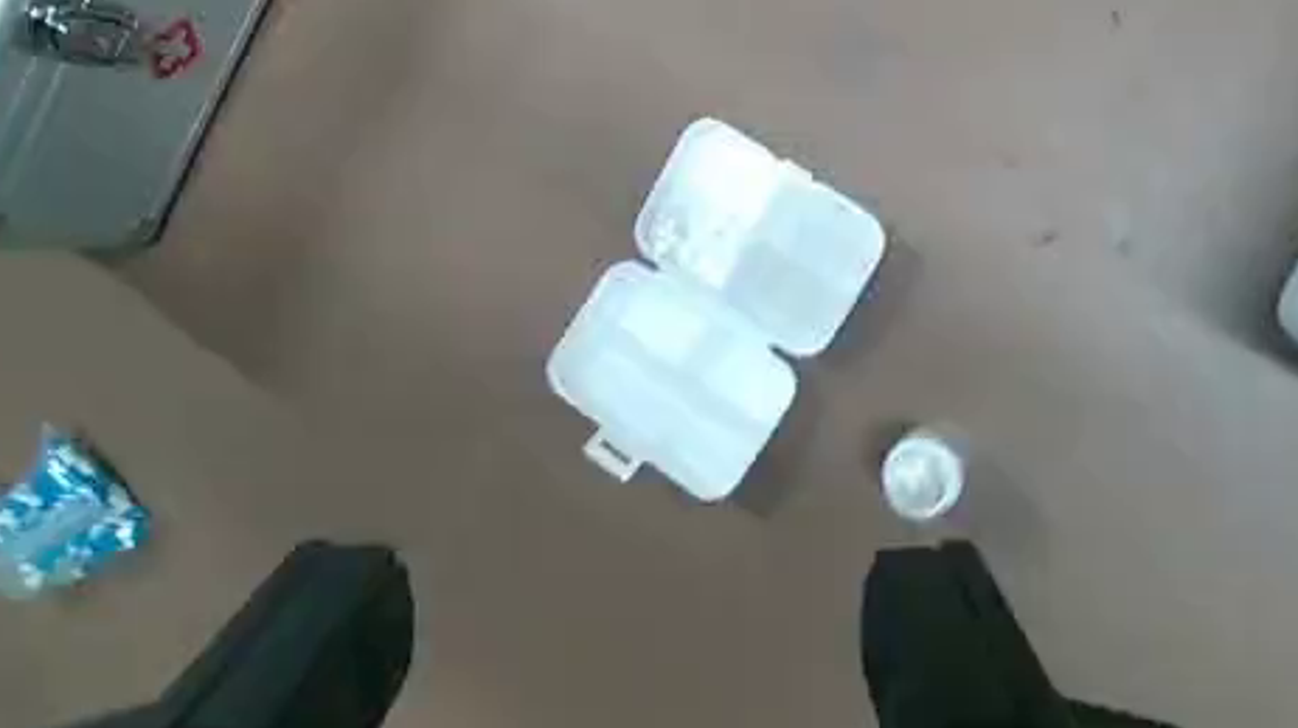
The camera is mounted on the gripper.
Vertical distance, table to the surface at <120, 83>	3 inches.
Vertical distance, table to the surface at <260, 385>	0 inches.
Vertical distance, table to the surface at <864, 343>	0 inches.
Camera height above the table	20 inches.
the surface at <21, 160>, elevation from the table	4 inches.
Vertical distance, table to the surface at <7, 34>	6 inches.
